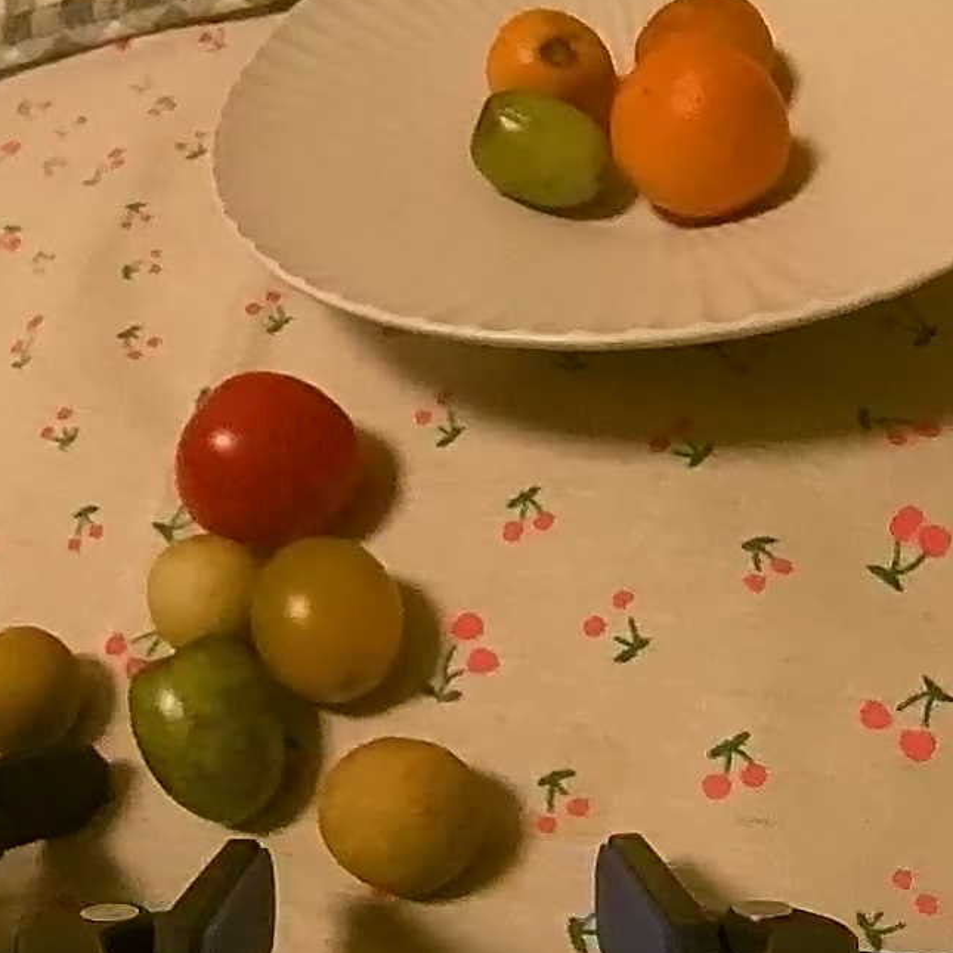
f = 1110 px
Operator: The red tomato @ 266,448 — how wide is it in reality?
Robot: 38 millimeters
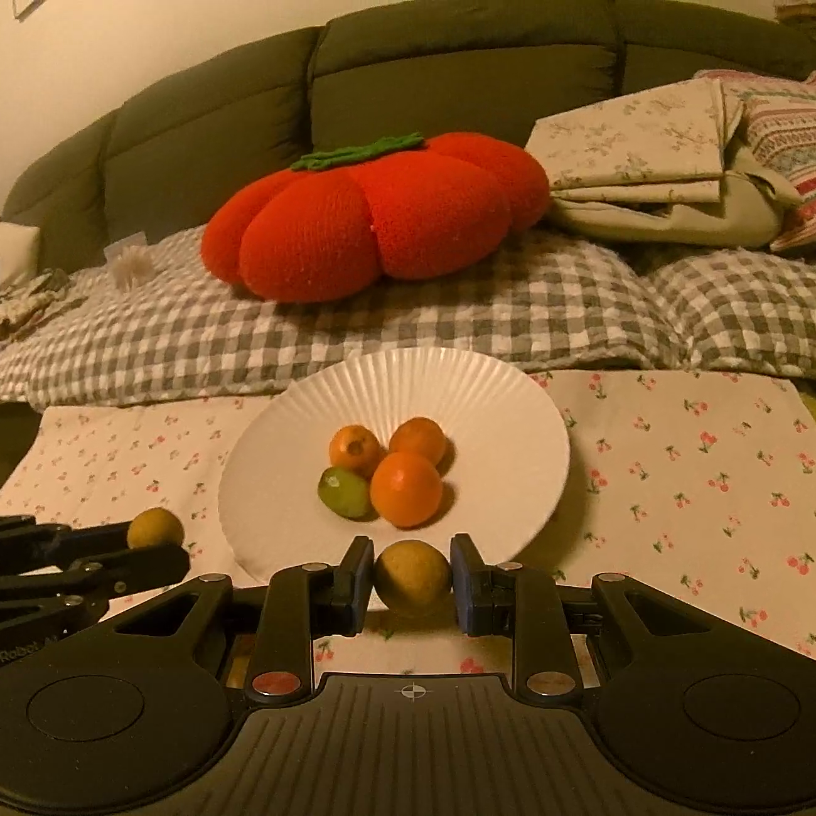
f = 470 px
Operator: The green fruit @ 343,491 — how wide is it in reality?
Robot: 35 millimeters
